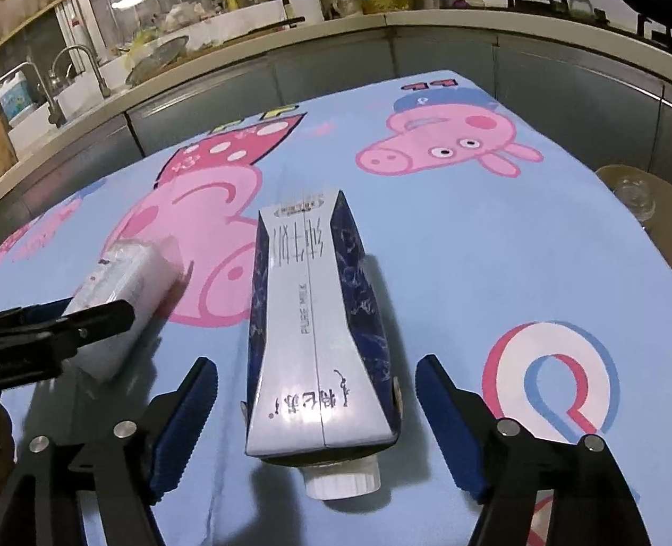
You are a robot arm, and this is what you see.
- how far apart the milk carton located at (x=313, y=337) and pixel (x=450, y=259)
Give it in inches.
- Approx. 4.2 in.
- Can you see whether pixel (x=109, y=155) or the milk carton located at (x=313, y=337) is farther from the camera?
- Pixel (x=109, y=155).
- As seen in the photo, which lies farther from the camera: pixel (x=445, y=170) or pixel (x=490, y=119)?
- Pixel (x=490, y=119).
- Figure out whether pixel (x=278, y=510) or pixel (x=450, y=259) is nearer the camera.
- Pixel (x=278, y=510).
- Pixel (x=211, y=170) — depth? Give it in inches.
- Approx. 13.0 in.
- What's the depth to pixel (x=181, y=199)? Give it in inches.
- Approx. 11.7 in.
- What distance is there between pixel (x=211, y=170) and pixel (x=109, y=155)? Give it in inches.
- Approx. 22.5 in.
